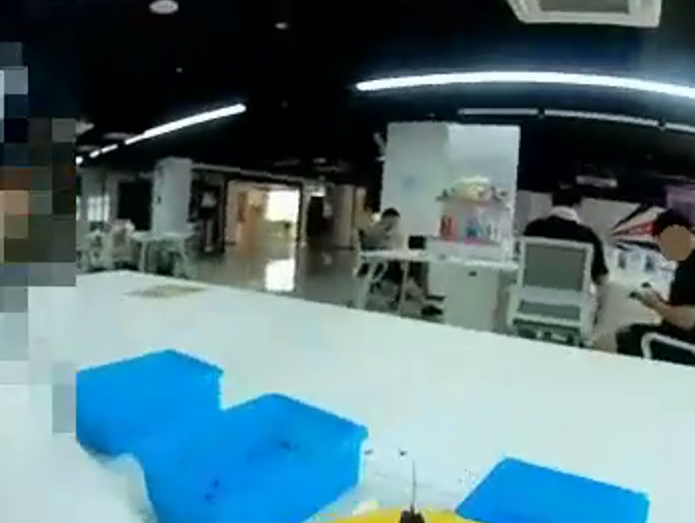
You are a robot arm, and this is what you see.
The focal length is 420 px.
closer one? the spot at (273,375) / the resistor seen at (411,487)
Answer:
resistor seen at (411,487)
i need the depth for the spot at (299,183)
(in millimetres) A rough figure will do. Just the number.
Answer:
4630
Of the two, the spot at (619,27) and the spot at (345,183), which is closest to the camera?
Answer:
spot at (619,27)
